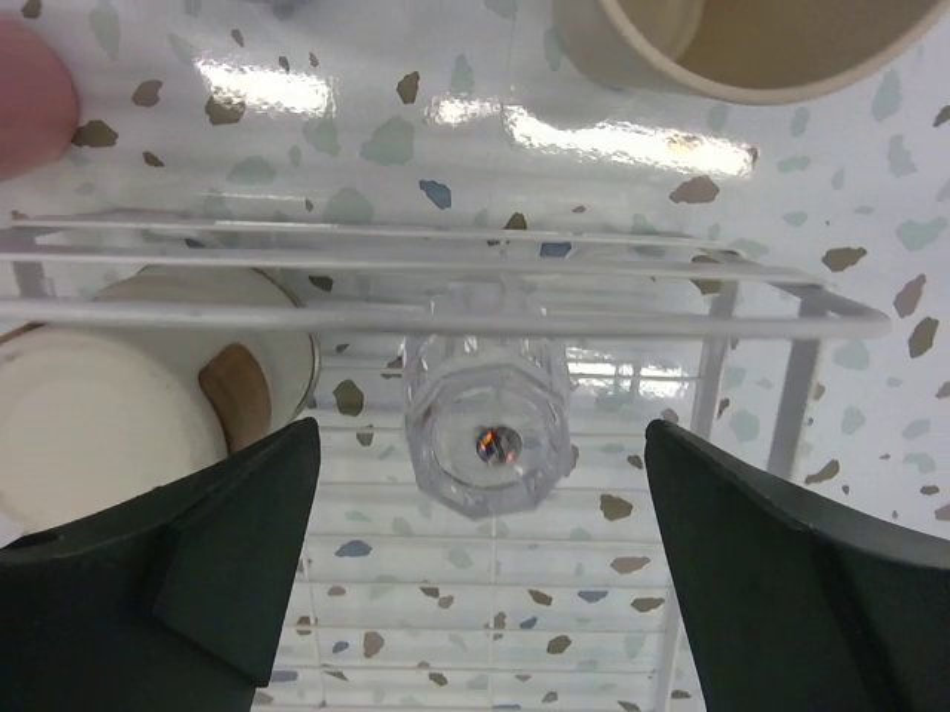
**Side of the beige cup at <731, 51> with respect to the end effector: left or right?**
right

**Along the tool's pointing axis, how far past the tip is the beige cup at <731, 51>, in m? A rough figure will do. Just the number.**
0.12

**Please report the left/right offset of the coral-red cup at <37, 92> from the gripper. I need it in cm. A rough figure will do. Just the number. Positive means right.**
-16

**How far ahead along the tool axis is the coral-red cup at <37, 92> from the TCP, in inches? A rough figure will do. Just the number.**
5

